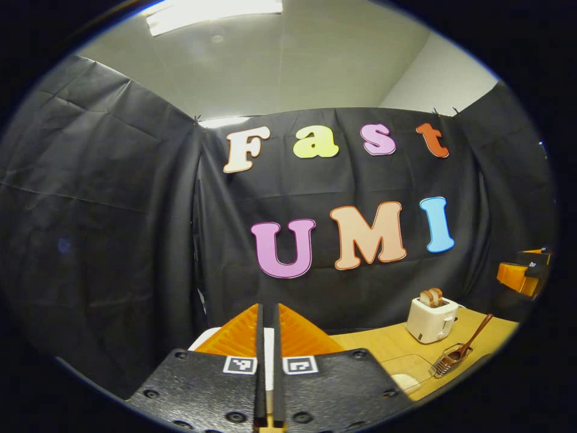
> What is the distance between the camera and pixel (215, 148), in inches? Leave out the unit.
40
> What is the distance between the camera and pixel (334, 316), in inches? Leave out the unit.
28
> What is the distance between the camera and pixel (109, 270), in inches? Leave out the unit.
15
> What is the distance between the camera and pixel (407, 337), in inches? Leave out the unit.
18
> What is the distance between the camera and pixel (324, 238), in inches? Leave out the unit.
31
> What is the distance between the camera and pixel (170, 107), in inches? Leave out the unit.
29
